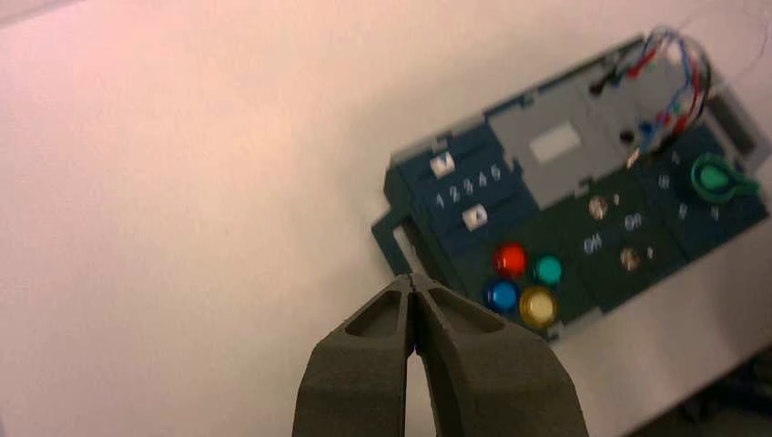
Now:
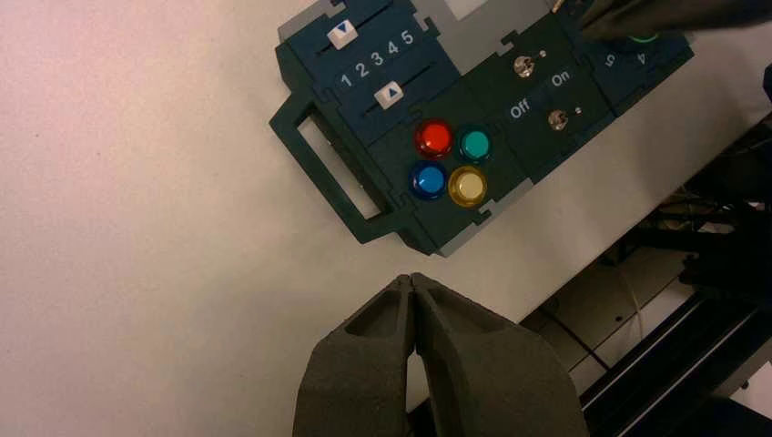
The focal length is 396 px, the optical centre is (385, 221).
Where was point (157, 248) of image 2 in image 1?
[251, 318]
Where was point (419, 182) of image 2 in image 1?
[493, 295]
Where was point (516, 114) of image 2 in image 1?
[589, 247]
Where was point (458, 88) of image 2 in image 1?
[536, 219]
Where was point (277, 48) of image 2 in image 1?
[388, 171]
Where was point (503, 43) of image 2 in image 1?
[580, 185]
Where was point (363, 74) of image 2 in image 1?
[455, 197]
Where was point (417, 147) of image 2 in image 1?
[494, 265]
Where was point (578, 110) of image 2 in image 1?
[650, 251]
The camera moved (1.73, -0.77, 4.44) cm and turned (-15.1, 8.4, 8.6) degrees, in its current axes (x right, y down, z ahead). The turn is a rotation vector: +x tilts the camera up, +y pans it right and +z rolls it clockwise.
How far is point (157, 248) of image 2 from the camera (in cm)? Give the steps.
Same point in image 1: (251, 318)
Lens distortion: small
Corrected for the turn = (251, 318) rotated by (15.1, -8.4, -8.6) degrees = (198, 238)
Parallax in x = 198 - 157 = 41 px
Pixels from centre = 198 - 385 = -187 px
Depth = (focal length · move right - pixels from centre · move ahead) / parallax = (396 · 1.73 - (-187) · 4.44) / 41 = (685.08 - (-830.28)) / 41 = 1515.36 / 41 = 37.0 cm
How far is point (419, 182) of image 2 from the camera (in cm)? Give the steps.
Same point in image 1: (493, 295)
Lens distortion: small
Corrected for the turn = (493, 295) rotated by (15.1, -8.4, -8.6) degrees = (434, 177)
Parallax in x = 434 - 419 = 15 px
Pixels from centre = 434 - 385 = 49 px
Depth = (focal length · move right - pixels from centre · move ahead) / parallax = (396 · 1.73 - 49 · 4.44) / 15 = (685.08 - 217.56) / 15 = 467.52 / 15 = 31.2 cm
